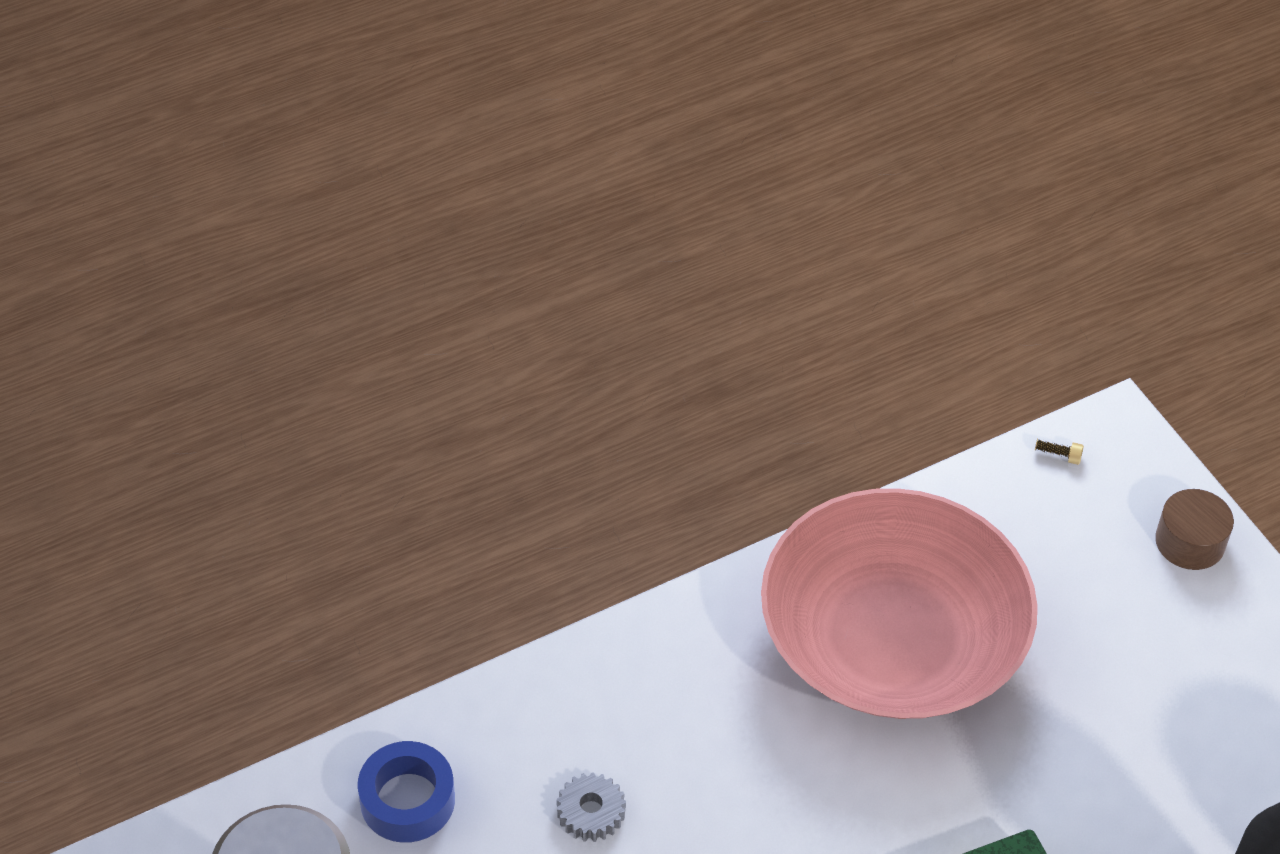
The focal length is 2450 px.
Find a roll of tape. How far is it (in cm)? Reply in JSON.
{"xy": [398, 765], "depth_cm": 129.8}
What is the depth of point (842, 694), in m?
1.32
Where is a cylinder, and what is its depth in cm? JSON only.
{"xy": [1194, 529], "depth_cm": 138.3}
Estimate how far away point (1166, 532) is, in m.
1.39
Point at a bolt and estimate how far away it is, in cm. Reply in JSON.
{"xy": [1062, 450], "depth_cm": 143.6}
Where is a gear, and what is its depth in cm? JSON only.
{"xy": [594, 820], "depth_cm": 128.0}
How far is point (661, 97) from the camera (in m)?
2.49
